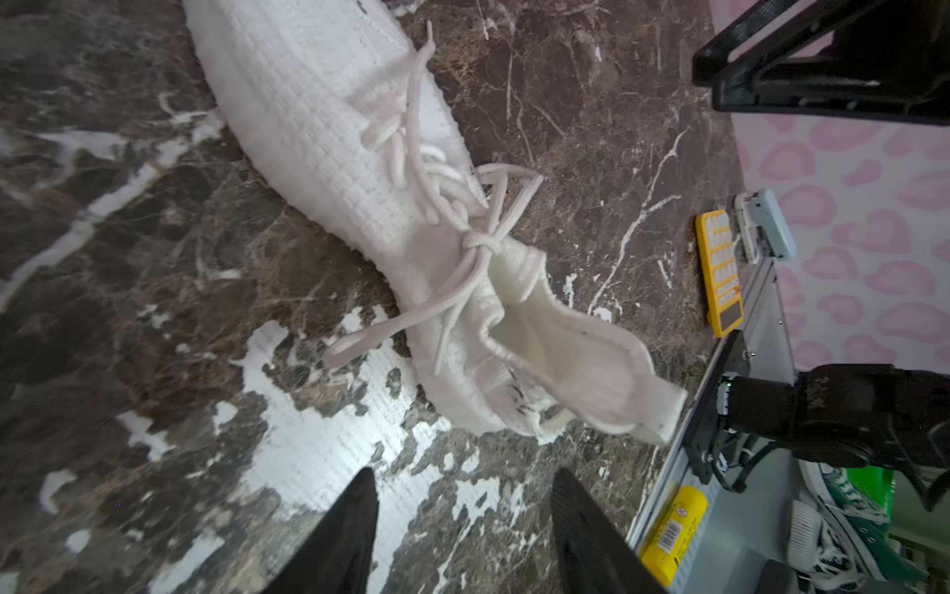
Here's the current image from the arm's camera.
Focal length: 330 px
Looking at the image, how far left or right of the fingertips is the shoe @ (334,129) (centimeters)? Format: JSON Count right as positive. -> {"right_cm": -4.5}
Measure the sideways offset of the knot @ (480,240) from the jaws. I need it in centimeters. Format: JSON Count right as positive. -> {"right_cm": 0.8}
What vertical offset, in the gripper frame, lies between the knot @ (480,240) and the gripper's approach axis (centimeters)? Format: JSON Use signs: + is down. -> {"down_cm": -4.9}
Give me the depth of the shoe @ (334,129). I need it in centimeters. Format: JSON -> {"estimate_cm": 12.3}
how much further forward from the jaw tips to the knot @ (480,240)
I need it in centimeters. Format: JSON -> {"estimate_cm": 5.9}
